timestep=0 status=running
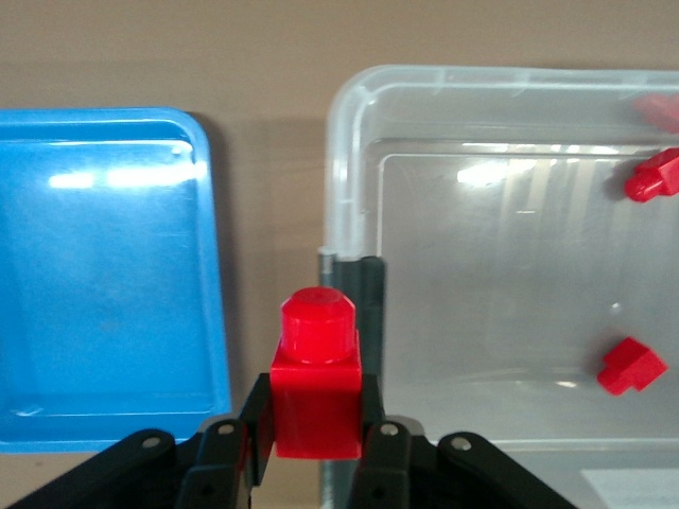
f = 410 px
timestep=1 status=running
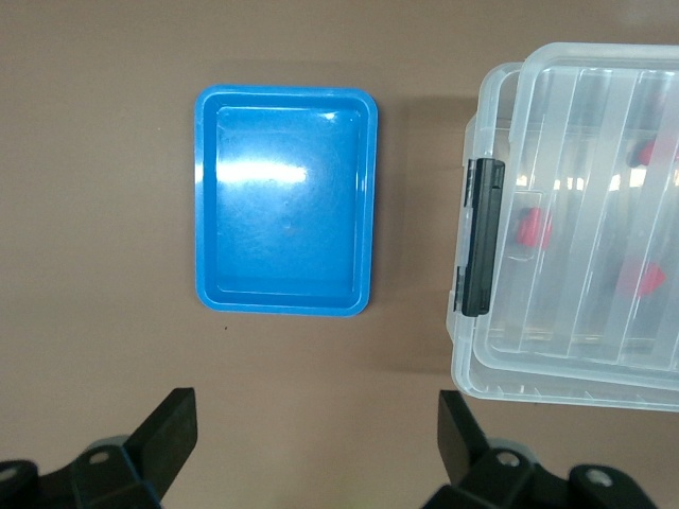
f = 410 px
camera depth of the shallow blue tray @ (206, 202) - 617 millimeters
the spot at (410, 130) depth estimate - 611 millimeters
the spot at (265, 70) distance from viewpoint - 604 millimeters
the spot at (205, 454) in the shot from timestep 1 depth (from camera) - 697 millimeters
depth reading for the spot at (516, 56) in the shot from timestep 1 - 591 millimeters
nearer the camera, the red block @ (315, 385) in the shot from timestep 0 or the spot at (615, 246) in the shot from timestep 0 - the red block @ (315, 385) in the shot from timestep 0
